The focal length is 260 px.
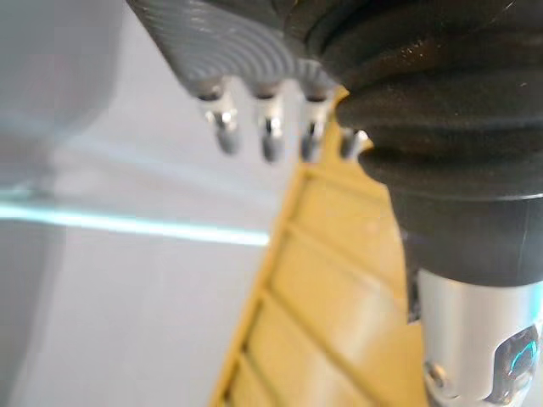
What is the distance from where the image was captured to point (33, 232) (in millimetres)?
620

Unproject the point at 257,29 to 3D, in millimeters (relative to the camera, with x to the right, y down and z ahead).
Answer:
(-6, -46, 66)

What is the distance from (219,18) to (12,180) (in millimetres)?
763

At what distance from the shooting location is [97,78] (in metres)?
0.599

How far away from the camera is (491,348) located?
0.065 m

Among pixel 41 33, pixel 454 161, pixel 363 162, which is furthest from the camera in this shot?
pixel 41 33

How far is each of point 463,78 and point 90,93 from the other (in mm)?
768

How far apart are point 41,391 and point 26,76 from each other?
2.825 feet

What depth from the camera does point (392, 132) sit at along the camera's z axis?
0.201 feet

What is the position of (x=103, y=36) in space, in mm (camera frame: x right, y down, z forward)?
(-396, -394, 580)

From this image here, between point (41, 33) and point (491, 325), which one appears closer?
point (491, 325)

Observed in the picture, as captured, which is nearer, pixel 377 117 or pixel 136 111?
pixel 377 117

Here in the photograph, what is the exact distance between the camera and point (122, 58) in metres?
0.612

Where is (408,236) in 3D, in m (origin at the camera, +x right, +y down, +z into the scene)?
(0.035, 0.007, 0.070)

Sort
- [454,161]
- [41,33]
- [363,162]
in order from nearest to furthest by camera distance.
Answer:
1. [454,161]
2. [363,162]
3. [41,33]

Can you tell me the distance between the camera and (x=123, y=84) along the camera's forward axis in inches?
24.76

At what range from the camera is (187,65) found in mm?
87

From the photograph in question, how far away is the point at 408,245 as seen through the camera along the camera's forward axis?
72 millimetres

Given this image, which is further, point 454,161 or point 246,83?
point 246,83

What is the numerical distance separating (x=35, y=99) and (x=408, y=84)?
76.8cm

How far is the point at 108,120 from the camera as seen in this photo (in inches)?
24.97

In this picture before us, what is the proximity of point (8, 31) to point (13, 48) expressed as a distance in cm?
3.0
